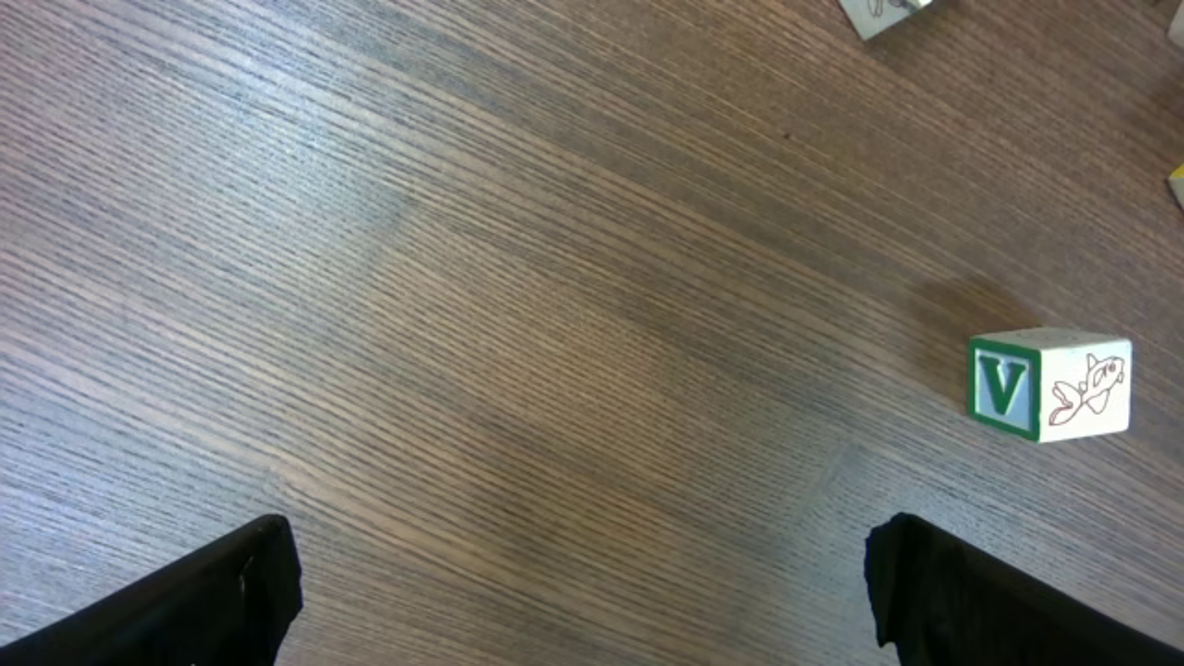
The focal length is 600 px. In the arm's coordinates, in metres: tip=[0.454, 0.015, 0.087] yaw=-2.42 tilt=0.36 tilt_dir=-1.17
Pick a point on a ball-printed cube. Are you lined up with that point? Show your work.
Ball-printed cube: pixel (1049, 372)
Where the gripper would land: (554, 404)
Error right in the image ≈ 0.146 m
Error up in the image ≈ 0.014 m
Image right, in the arm's axes = (cos(yaw), sin(yaw)) = (cos(-2.42), sin(-2.42)) = (-0.751, -0.661)
Image up, in the arm's axes = (-sin(yaw), cos(yaw)) = (0.661, -0.751)
Move = error right * image right + error up * image up = 0.146 * (-0.751, -0.661) + 0.014 * (0.661, -0.751) = (-0.100, -0.107) m
Goal = tip + move = (0.454, 0.015) + (-0.100, -0.107) = (0.354, -0.092) m
Length of the move = sqrt((-0.100)^2 + (-0.107)^2) = 0.146 m
Lined up (within 0.02 m)? 0.146 >= 0.02, so no
